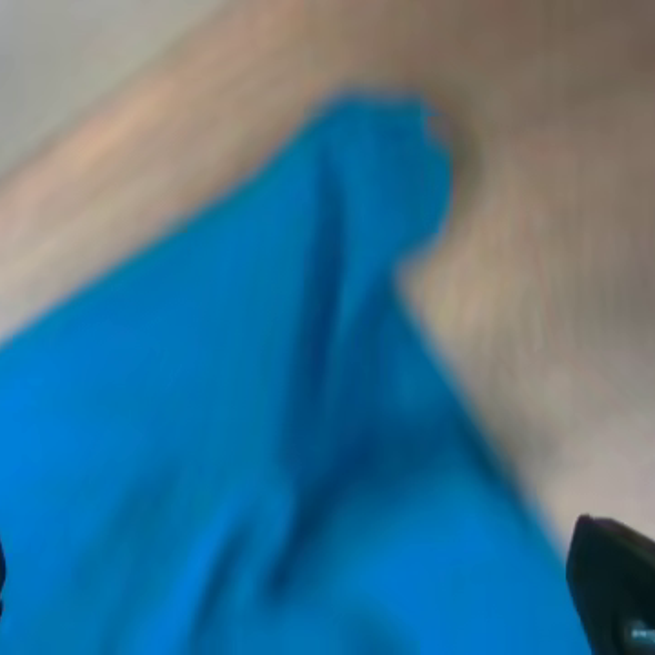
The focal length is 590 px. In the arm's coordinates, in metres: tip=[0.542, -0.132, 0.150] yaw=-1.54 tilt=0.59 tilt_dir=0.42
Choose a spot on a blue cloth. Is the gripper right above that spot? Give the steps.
Blue cloth: pixel (213, 444)
Spot straight below the gripper: (392, 451)
Gap right in the picture ~ -0.081 m
Gap up in the picture ~ -0.001 m
Picture right, in the arm's axes = (cos(yaw), sin(yaw)) = (cos(-1.54), sin(-1.54)) = (0.031, -1.000)
Picture up, in the arm's axes = (-sin(yaw), cos(yaw)) = (1.000, 0.031)
Move = gap right * picture right + gap up * picture up = -0.081 * (0.031, -1.000) + (-0.001) * (1.000, 0.031) = (-0.004, 0.081) m
Goal = tip + move = (0.542, -0.132) + (-0.004, 0.081) = (0.538, -0.051) m
Distance to move = sqrt((-0.004)**2 + 0.081**2) = 0.081 m
Lined up (within 0.02 m)? 0.081 >= 0.02, so no
